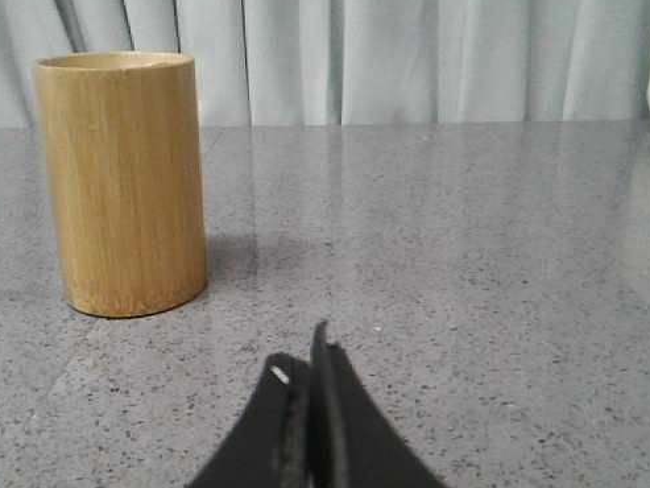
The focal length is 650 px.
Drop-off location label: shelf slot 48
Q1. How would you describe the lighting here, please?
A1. Soft and fairly even.

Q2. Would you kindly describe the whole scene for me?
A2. A light brown, wood-like cylindrical container stands on the left of a speckled grey surface. Pale, pleated material hangs across the background. The dark tips of a gripper reach in from the bottom of the view.

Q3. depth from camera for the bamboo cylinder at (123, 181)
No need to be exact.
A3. 0.32 m.

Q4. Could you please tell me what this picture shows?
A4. The picture shows a bamboo-coloured cylindrical container standing on a speckled grey surface, with dark gripper tips at the bottom edge.

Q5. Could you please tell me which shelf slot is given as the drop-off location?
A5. The drop-off location is shelf slot 48.

